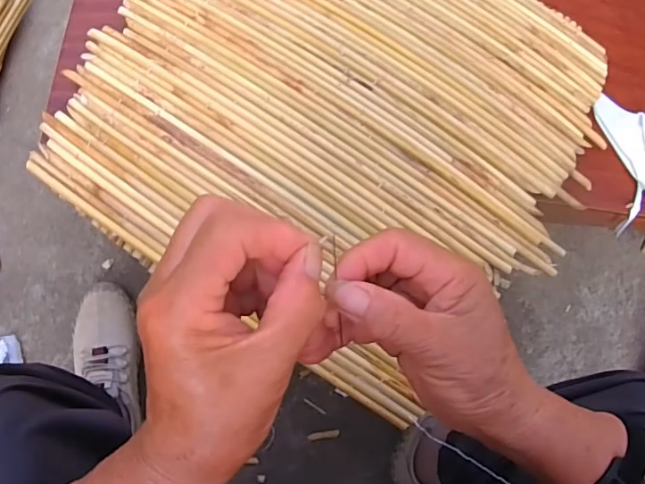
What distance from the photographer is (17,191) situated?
699 millimetres

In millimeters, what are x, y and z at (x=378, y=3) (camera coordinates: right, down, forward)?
(67, -255, 554)

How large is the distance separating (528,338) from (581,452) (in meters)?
0.526

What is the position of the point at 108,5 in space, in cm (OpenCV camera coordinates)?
(-22.6, -25.7, 52.2)

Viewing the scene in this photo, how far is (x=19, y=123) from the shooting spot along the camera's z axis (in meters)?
0.707

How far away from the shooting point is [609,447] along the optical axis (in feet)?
0.849

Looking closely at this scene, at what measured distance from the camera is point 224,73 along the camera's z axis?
1.716 feet

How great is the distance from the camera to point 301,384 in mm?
708

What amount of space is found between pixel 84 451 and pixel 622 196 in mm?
596

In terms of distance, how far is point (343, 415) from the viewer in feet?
2.325

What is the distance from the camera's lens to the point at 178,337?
0.632 feet

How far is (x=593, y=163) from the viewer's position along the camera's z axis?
0.562m

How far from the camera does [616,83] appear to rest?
617 mm

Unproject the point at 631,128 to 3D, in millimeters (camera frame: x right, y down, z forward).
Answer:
(382, -132, 584)
